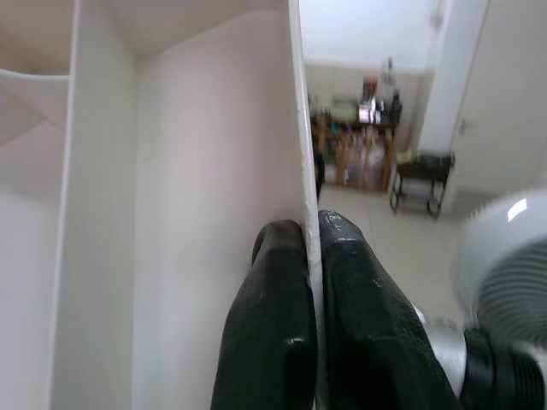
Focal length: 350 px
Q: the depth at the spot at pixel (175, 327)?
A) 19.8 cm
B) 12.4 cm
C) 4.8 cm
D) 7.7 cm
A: B)
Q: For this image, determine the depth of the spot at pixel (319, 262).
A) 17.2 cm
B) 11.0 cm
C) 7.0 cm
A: C)
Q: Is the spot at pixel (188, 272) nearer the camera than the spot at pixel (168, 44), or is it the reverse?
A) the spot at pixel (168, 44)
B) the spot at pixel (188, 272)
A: B)
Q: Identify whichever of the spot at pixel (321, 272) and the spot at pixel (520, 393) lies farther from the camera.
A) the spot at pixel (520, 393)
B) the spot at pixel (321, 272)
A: A)
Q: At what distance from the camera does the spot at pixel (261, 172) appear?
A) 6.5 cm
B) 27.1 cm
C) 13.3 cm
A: C)
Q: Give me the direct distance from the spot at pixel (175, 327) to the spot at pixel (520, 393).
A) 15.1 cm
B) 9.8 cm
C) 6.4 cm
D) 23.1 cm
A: D)
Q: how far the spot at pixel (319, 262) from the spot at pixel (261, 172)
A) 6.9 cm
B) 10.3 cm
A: A)
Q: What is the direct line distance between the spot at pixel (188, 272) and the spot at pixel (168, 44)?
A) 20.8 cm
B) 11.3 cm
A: B)
